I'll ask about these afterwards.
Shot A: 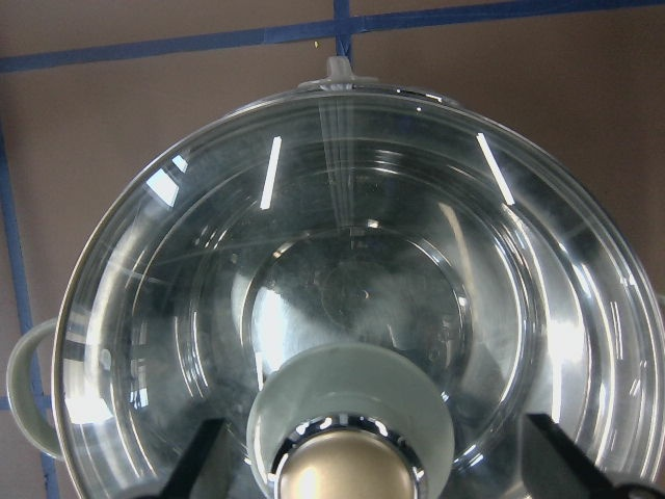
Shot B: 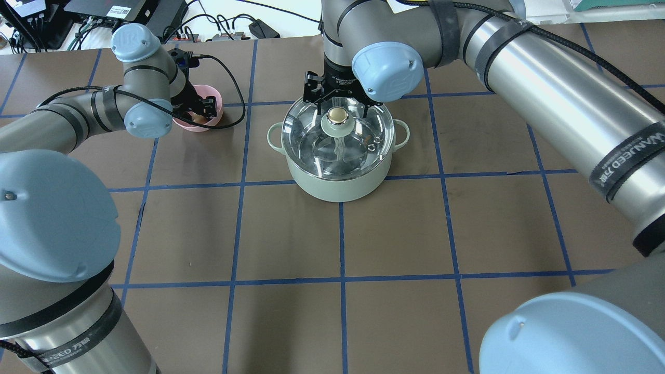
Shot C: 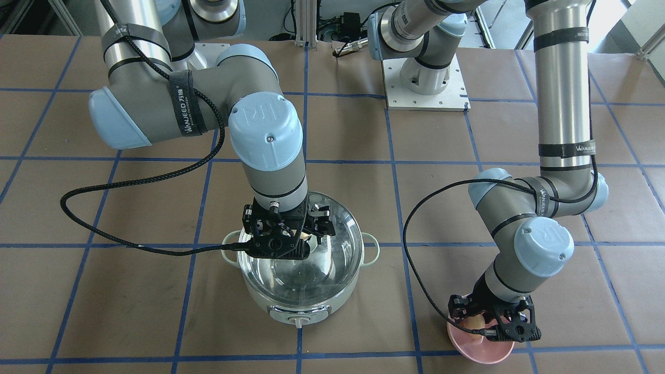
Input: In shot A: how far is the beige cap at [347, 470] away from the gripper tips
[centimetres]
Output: approximately 3.1 cm
